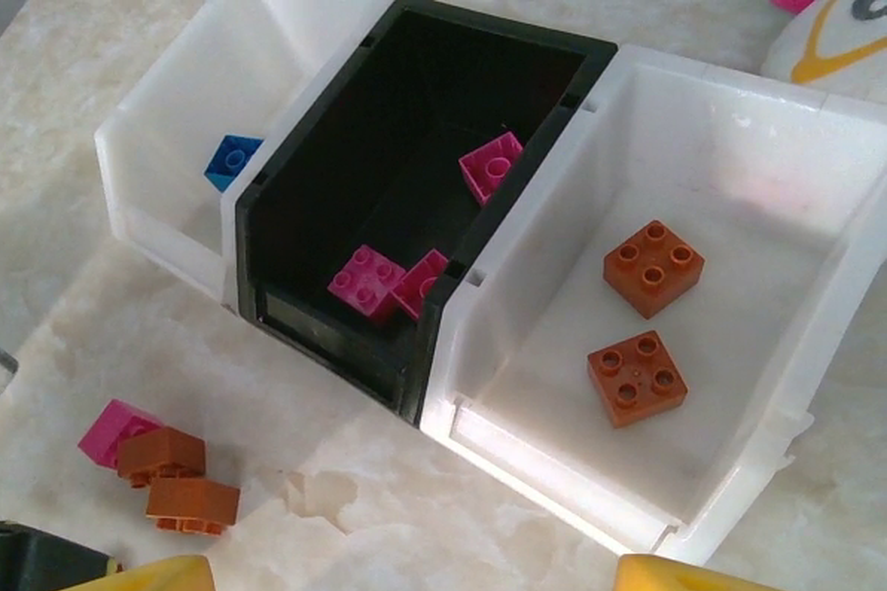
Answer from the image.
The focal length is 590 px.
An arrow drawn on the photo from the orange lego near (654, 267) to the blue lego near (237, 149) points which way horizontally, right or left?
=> Left
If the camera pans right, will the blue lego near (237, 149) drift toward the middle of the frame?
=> No
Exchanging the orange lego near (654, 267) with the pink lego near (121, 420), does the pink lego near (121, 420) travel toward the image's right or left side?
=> Right
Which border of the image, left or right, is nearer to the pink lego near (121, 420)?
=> Left
